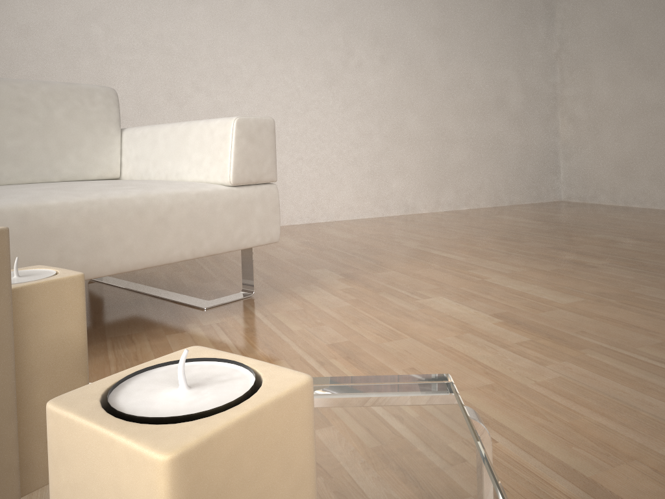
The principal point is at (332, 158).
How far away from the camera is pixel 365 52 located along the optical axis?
3.86 meters

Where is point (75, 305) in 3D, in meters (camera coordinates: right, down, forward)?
(-0.18, 0.10, 0.40)

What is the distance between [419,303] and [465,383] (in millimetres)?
581

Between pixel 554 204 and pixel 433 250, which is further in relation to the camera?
pixel 554 204

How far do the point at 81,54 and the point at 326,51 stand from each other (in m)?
1.49

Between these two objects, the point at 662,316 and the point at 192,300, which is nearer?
the point at 662,316

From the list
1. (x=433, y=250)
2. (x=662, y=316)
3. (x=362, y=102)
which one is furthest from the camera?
(x=362, y=102)

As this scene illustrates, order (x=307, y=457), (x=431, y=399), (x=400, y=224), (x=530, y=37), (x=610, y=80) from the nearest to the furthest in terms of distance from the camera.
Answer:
(x=307, y=457)
(x=431, y=399)
(x=400, y=224)
(x=610, y=80)
(x=530, y=37)

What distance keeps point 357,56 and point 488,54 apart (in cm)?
110

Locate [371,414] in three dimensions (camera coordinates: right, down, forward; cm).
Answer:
(3, 21, 47)

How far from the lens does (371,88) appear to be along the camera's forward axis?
153 inches

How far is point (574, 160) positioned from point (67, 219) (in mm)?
4024

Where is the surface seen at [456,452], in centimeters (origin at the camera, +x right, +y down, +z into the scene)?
(9, 21, 40)

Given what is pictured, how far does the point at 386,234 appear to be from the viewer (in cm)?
311

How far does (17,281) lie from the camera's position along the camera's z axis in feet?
1.26

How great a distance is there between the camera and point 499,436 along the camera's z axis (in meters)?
0.91

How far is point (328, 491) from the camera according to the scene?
1.19ft

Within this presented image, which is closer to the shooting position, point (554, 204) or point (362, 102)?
point (362, 102)

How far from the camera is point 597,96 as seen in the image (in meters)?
4.22

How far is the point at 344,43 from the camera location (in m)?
3.80

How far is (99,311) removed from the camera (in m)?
1.74

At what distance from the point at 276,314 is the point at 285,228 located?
1860 mm

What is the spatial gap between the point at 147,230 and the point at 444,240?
5.82 feet
